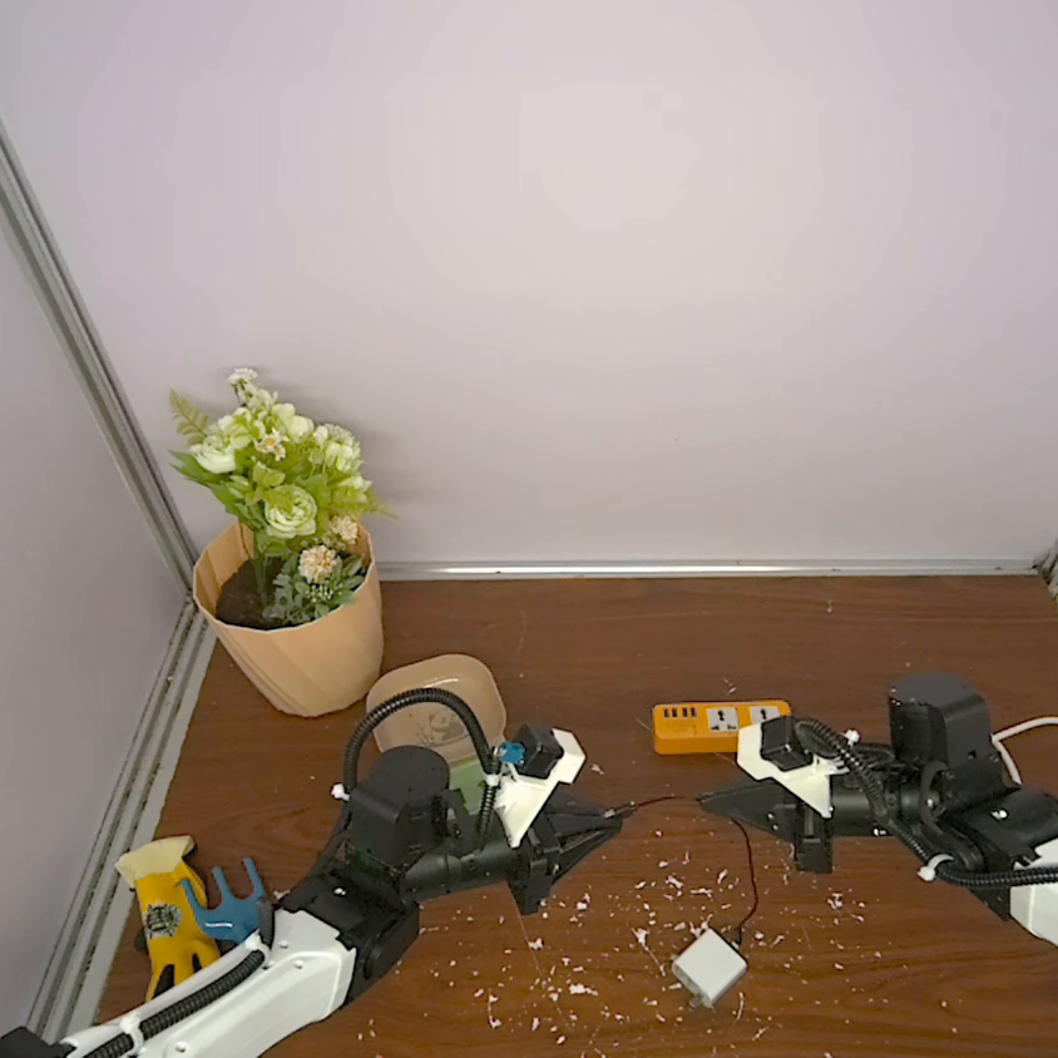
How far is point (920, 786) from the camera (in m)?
0.633
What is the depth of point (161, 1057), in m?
0.469
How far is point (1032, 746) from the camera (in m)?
1.052
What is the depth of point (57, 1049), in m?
0.451
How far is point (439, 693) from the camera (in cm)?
62.6
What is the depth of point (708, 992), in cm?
85.3
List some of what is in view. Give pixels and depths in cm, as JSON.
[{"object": "white USB charger adapter", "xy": [710, 968], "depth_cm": 86.6}, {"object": "peach flower pot", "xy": [330, 666], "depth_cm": 98.8}, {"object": "artificial green white flowers", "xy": [300, 493], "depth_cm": 92.7}]
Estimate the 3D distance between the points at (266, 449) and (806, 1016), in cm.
76.1
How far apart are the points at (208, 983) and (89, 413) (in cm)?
76.9
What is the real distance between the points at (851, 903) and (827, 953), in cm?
5.9
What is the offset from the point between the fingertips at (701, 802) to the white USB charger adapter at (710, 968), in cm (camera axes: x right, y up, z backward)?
2.4, -17.6, -11.3
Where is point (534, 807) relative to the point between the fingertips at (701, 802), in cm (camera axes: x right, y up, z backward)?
-13.5, 0.7, 6.4
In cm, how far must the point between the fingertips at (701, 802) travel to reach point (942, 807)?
19.2
